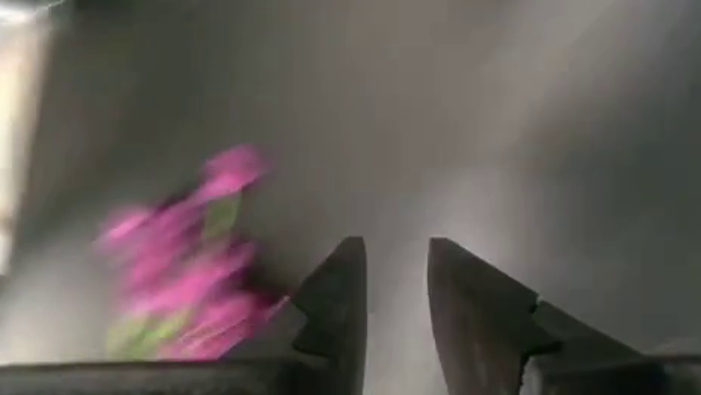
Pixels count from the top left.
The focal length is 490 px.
Measured from the camera, pixel (453, 212) is 9.6 inches away.
For pixel (218, 289) versus pixel (612, 203), the deeper object is pixel (218, 289).
A string stretched from pixel (612, 203) to pixel (218, 289) would measure 8.6 inches.
